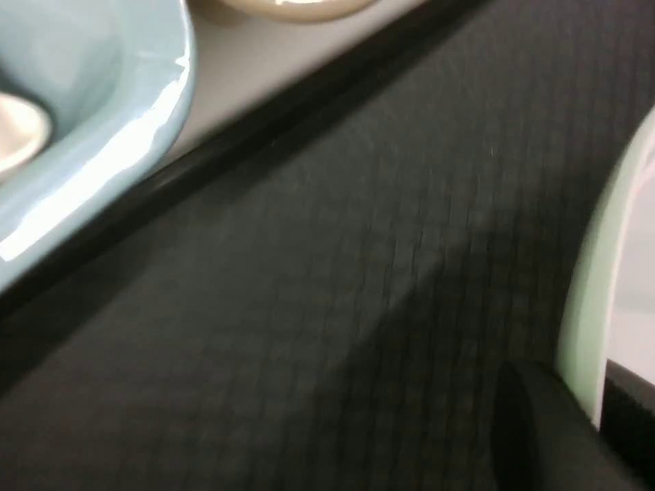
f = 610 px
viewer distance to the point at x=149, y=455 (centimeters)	19.5
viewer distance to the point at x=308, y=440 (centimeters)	21.0
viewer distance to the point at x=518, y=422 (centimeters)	10.0
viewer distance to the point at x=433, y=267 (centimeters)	22.8
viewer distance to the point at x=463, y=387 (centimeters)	22.8
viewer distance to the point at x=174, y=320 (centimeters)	19.9
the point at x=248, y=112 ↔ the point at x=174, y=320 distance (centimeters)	7.4
